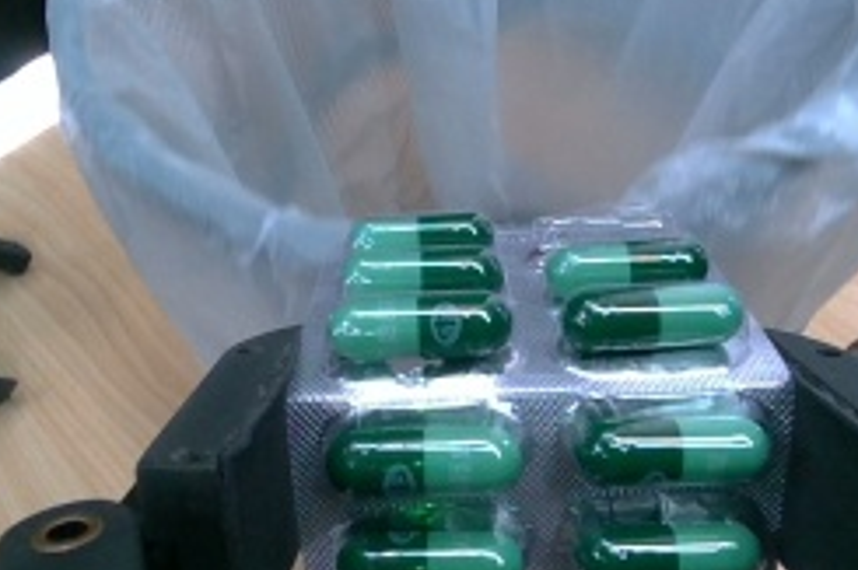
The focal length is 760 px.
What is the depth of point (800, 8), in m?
0.22
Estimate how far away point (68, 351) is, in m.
0.47
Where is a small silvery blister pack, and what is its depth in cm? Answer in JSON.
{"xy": [541, 389], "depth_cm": 8.4}
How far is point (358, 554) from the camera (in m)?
0.08
